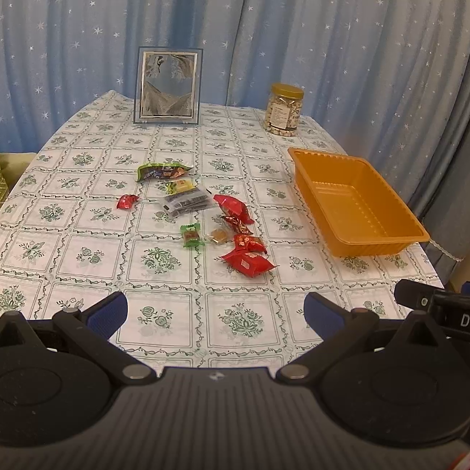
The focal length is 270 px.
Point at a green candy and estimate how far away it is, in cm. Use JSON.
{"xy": [191, 235], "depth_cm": 38.6}
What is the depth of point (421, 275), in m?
0.388
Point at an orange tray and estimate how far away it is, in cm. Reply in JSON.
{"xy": [360, 202], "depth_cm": 53.6}
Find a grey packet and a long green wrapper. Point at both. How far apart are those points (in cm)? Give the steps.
Grey packet: pixel (186, 201), depth ~ 42.9 cm
Long green wrapper: pixel (162, 169), depth ~ 48.5 cm
Difference in the image plane ~ 8.3 cm
Depth difference = 48.5 - 42.9 = 5.6 cm
Distance = sqrt(difference in the image plane**2 + depth difference**2) = sqrt(8.3**2 + 5.6**2) = 10.0 cm
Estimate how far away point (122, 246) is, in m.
0.371
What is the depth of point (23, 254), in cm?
32.7
